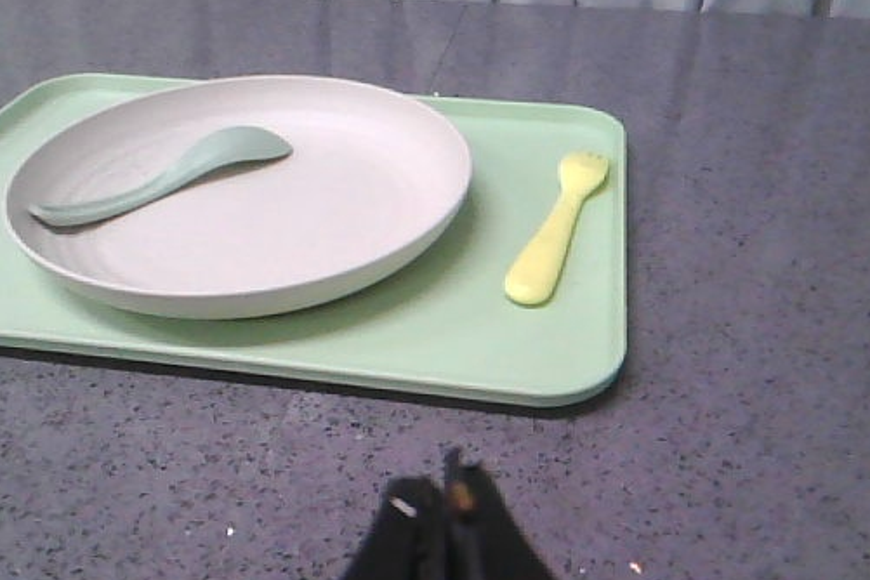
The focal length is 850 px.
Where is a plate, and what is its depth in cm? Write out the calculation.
Position in the image: (297, 231)
Edges: (4, 212), (468, 183)
Span in pixels = sqrt((468 - 4)**2 + (212 - 183)**2) = 465 px
True span ~ 21.5 cm
Distance from the camera = focal length * true span / span in pixels = 850 * 21.5 / 465 = 39.3 cm
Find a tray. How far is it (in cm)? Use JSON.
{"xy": [436, 330], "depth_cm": 36.7}
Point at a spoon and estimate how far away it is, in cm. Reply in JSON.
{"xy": [231, 145], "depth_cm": 47.2}
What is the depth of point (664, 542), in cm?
28.1
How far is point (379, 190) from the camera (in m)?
0.458
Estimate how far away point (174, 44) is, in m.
0.655
